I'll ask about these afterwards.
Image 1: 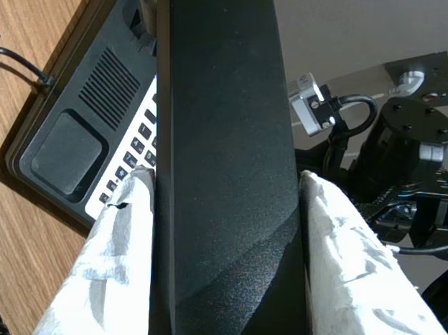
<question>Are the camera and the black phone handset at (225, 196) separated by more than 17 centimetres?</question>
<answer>No.</answer>
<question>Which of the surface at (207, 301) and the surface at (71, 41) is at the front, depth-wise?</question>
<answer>The surface at (207, 301).</answer>
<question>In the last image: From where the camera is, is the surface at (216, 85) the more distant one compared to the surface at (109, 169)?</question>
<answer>No.</answer>
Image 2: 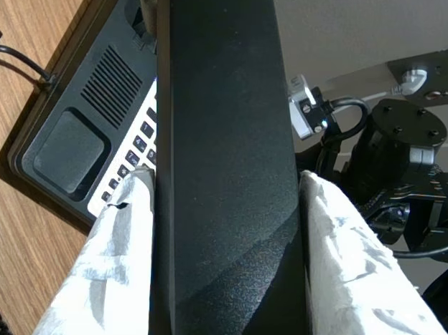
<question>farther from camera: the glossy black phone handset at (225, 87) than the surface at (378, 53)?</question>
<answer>No.</answer>
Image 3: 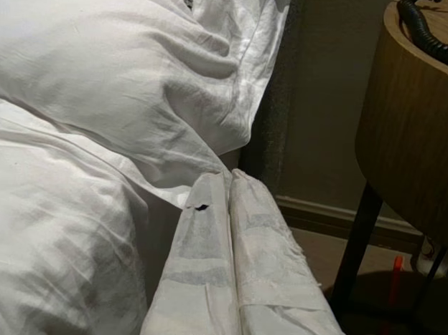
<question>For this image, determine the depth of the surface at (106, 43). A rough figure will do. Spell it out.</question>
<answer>Thirty-six centimetres.</answer>
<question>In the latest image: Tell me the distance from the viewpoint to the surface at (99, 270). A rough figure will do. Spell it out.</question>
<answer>Thirty centimetres.</answer>
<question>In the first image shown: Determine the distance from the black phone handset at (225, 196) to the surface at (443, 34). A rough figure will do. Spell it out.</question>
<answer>Sixty-eight centimetres.</answer>
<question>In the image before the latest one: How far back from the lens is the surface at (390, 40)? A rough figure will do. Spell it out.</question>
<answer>Seventy-one centimetres.</answer>
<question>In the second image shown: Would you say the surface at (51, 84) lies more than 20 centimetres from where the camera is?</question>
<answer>Yes.</answer>
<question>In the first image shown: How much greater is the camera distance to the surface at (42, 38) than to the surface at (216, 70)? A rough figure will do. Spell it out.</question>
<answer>Twenty-five centimetres.</answer>
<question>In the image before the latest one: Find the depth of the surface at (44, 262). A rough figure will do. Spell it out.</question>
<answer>Thirty-six centimetres.</answer>
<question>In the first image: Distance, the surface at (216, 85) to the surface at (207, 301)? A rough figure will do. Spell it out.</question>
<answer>Six centimetres.</answer>
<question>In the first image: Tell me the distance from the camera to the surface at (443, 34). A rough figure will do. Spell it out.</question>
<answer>Sixty-eight centimetres.</answer>
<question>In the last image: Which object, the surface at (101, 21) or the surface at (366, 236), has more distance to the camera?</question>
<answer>The surface at (366, 236).</answer>
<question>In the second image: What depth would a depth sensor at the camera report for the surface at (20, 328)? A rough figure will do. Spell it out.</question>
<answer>Thirty-four centimetres.</answer>
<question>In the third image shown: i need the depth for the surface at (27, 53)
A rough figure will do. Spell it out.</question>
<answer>Thirty-six centimetres.</answer>
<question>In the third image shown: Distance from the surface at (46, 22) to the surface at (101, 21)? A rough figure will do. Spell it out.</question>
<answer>Four centimetres.</answer>
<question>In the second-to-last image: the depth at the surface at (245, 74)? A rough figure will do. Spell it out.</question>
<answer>Twelve centimetres.</answer>
